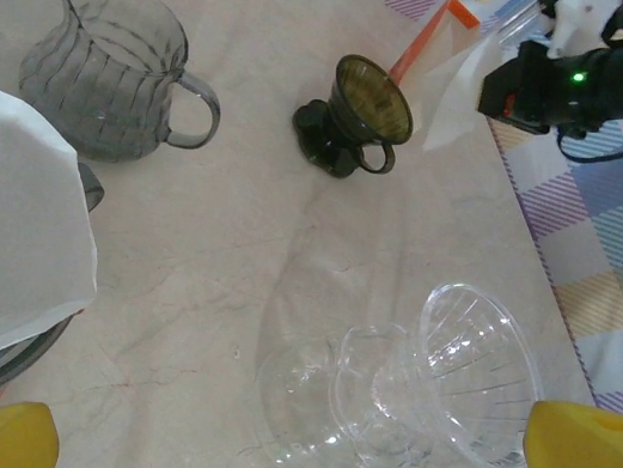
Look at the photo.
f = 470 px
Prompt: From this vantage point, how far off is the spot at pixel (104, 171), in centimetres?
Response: 35.0 centimetres or so.

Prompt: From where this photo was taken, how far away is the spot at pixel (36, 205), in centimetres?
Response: The depth is 15.0 centimetres.

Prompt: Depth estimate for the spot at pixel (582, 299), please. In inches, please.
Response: Its depth is about 30.3 inches.

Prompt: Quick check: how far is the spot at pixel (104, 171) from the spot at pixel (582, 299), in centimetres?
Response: Around 74.3 centimetres, point to point.

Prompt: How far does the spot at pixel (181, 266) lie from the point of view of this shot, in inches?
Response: The depth is 14.2 inches.

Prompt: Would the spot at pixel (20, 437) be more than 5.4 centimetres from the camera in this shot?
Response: yes

